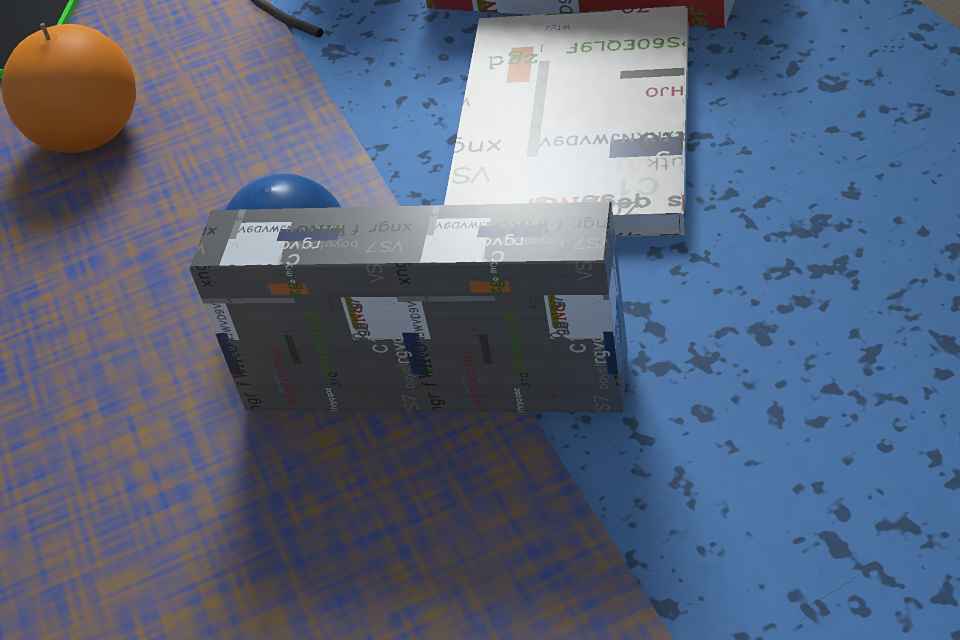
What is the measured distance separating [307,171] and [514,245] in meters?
0.246

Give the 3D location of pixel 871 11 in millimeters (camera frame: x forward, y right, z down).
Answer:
(864, 231, -182)

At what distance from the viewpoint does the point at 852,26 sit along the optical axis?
33.74 inches

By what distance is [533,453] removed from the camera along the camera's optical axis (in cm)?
66.6

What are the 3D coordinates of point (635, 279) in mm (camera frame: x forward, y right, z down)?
(737, 78, -20)

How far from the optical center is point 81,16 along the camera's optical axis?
3.236 ft

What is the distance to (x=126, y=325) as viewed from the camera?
0.766 m

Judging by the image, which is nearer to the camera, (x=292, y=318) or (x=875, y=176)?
(x=292, y=318)

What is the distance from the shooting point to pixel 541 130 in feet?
2.647

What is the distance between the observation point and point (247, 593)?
63.5cm

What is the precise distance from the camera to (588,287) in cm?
61.8

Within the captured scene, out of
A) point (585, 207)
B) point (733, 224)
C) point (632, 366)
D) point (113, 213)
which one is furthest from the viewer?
point (113, 213)

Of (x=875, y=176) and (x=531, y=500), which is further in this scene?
(x=875, y=176)

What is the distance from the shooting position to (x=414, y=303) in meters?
0.640

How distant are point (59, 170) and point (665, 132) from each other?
1.175 ft

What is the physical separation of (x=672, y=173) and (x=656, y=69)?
92 millimetres

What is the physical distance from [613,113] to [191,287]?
9.77 inches
